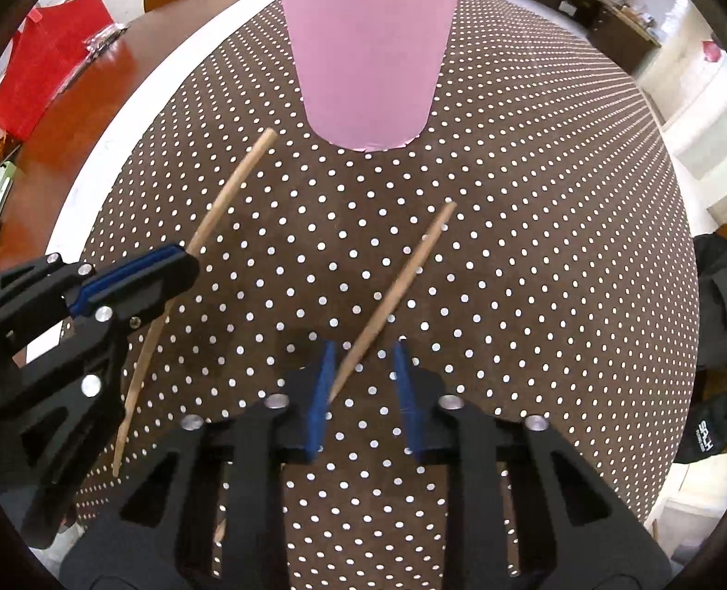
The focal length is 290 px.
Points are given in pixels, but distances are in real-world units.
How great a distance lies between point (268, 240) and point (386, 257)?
0.204ft

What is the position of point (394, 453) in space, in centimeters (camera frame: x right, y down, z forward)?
(1.5, 7.8, 12.3)

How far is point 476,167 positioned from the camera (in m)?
0.15

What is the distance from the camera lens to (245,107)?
16.0cm

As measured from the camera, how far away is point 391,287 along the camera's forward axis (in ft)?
0.45

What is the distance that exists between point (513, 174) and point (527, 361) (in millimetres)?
115

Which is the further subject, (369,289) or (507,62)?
(507,62)

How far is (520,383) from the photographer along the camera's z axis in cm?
13.0

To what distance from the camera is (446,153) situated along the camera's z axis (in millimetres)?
153

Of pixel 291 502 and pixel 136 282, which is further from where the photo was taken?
pixel 291 502

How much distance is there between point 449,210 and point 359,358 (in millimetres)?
89

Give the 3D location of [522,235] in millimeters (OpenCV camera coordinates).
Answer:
(92, -33, 145)

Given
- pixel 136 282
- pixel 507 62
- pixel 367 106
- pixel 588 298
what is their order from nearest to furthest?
1. pixel 136 282
2. pixel 367 106
3. pixel 588 298
4. pixel 507 62

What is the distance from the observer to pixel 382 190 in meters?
0.15

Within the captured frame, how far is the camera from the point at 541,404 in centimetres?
12.8

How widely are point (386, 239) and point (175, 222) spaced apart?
0.13 metres

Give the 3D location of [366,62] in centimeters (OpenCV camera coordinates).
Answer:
(0.1, -8.8, 8.2)

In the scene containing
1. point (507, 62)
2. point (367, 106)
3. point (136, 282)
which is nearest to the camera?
point (136, 282)

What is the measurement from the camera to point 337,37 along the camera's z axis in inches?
2.73

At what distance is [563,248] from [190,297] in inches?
8.68

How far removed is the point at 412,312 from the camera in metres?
0.14

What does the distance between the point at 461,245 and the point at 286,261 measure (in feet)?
0.30
